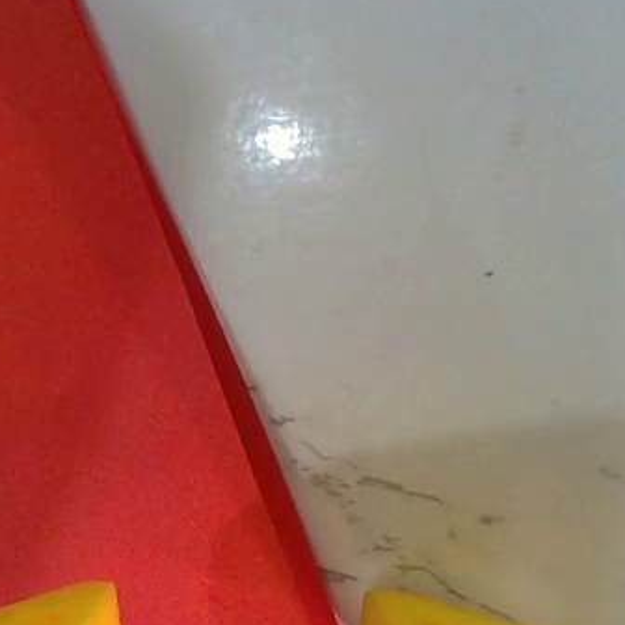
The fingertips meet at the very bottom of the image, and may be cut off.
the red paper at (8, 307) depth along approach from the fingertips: 3.4 centimetres
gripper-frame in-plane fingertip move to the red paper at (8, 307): left 3.6 centimetres, then up 3.0 centimetres
